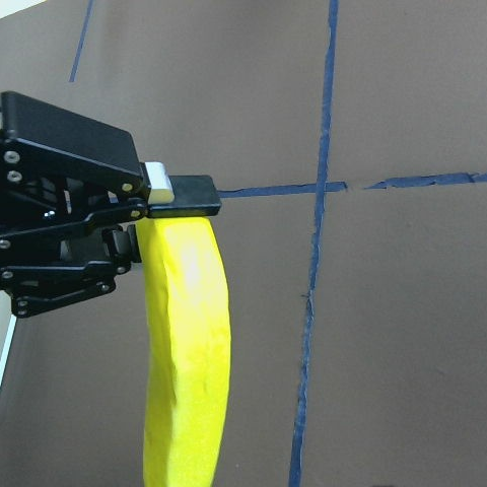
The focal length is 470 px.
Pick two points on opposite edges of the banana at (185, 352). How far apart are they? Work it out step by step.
True size ≈ 3.8 cm
Opposite edges: (151, 353), (230, 351)
Size in the image = √((230 − 151)² + (353 − 351)²) = 79 px
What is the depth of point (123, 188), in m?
0.20
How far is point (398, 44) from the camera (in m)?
0.47
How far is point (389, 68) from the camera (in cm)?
46.6
